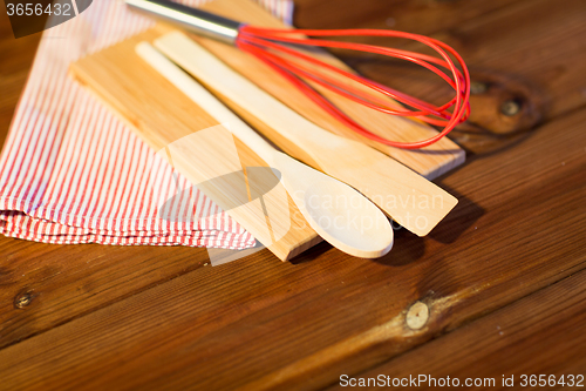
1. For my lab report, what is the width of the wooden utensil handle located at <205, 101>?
1.3 centimetres
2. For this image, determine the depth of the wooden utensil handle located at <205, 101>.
66.0 centimetres
